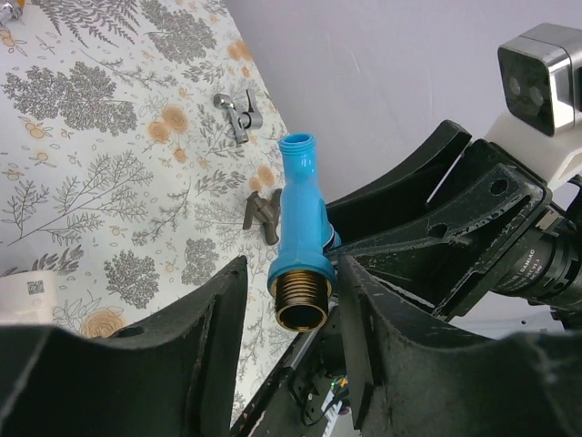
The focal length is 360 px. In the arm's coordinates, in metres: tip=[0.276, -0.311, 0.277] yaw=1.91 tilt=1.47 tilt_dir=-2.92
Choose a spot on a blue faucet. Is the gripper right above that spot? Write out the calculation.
Blue faucet: pixel (302, 277)
Where the gripper would land: (291, 266)
Error right in the image ≈ -0.006 m, ignoring height (the point only appears right of the landing spot because of the viewpoint)
Error up in the image ≈ -0.009 m
Image right, in the arm's axes = (cos(yaw), sin(yaw)) = (cos(1.91), sin(1.91)) = (-0.333, 0.943)
Image up, in the arm's axes = (-sin(yaw), cos(yaw)) = (-0.943, -0.333)
Move = error right * image right + error up * image up = -0.006 * (-0.333, 0.943) + (-0.009) * (-0.943, -0.333) = (0.010, -0.003) m
Target = tip + move = (0.276, -0.311) + (0.010, -0.003) = (0.286, -0.314) m
Distance to move = sqrt(0.010^2 + (-0.003)^2) = 0.010 m
Lined up (within 0.02 m)? 0.010 < 0.02, so yes
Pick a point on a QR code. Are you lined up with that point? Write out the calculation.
QR code: pixel (35, 287)
Where the gripper would land: (291, 266)
Error right in the image ≈ -0.037 m
Error up in the image ≈ 0.037 m, ignoring height (the point only appears below the landing spot because of the viewpoint)
Image right, in the arm's axes = (cos(yaw), sin(yaw)) = (cos(1.91), sin(1.91)) = (-0.333, 0.943)
Image up, in the arm's axes = (-sin(yaw), cos(yaw)) = (-0.943, -0.333)
Move = error right * image right + error up * image up = -0.037 * (-0.333, 0.943) + 0.037 * (-0.943, -0.333) = (-0.023, -0.047) m
Target = tip + move = (0.276, -0.311) + (-0.023, -0.047) = (0.253, -0.358) m
Distance to move = sqrt((-0.023)^2 + (-0.047)^2) = 0.052 m
Lined up (within 0.02 m)? 0.052 >= 0.02, so no
